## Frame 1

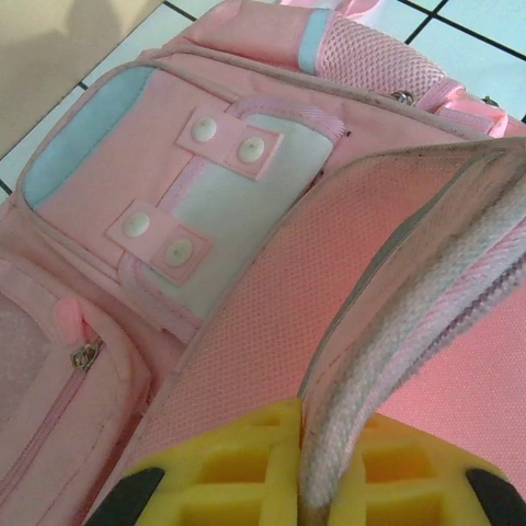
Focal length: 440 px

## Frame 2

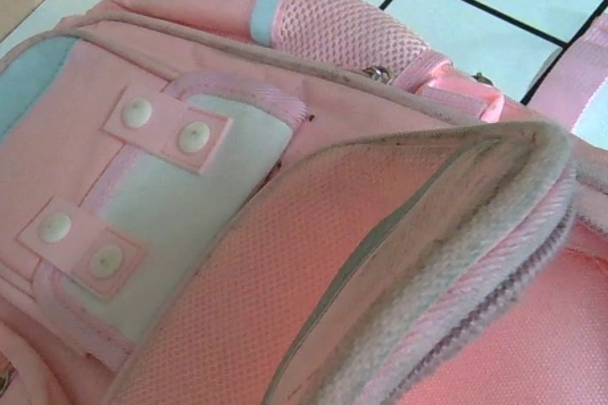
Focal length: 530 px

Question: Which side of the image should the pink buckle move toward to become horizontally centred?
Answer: right

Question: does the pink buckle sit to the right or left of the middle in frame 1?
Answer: left

